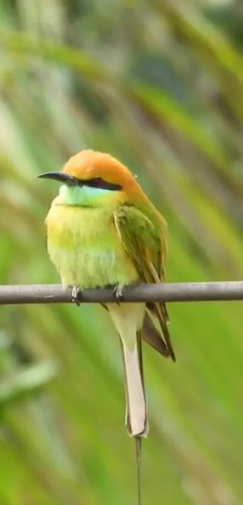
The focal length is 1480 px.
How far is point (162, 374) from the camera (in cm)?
86.3
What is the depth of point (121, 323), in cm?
83.6
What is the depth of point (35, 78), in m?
0.99
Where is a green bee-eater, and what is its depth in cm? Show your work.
Location: (111, 256)
Edge pixels: (85, 150), (145, 434)
Size in the image = sqrt((145 - 85)^2 + (434 - 150)^2) = 290 px
Actual size: about 15.5 cm
Distance from the camera = focal length * actual size / size in the image = 1480 * 15.5 / 290 = 79.1 cm
